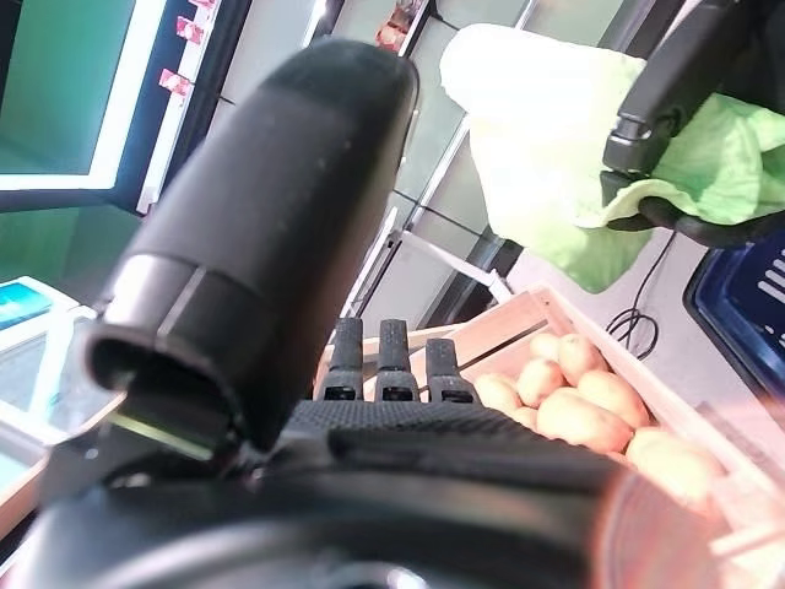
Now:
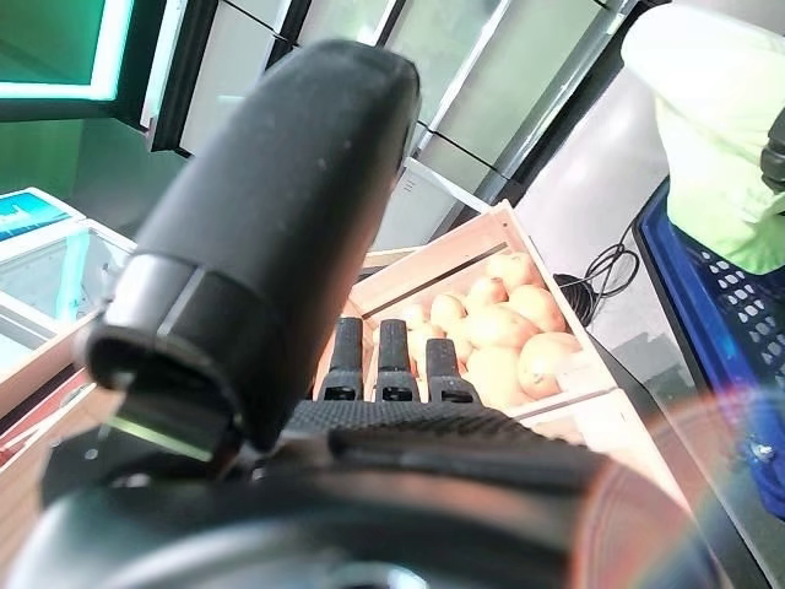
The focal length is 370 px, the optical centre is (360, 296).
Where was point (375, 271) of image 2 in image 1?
hidden
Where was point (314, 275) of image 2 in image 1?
on the gripper
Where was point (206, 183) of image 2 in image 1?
on the gripper
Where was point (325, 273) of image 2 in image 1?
on the gripper
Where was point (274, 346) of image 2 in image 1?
on the gripper
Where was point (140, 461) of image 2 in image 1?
on the gripper
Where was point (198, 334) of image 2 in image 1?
on the gripper
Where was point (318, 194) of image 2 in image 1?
on the gripper
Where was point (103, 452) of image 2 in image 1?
on the gripper
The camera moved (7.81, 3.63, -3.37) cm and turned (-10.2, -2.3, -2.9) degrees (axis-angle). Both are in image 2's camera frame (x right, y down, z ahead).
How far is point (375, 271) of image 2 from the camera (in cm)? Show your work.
In image 1: hidden, so can't triangulate
Estimated depth ≈ 71.4 cm
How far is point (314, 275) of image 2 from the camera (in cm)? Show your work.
In image 1: it moves with the camera, so can't triangulate
Estimated depth ≈ 6.0 cm
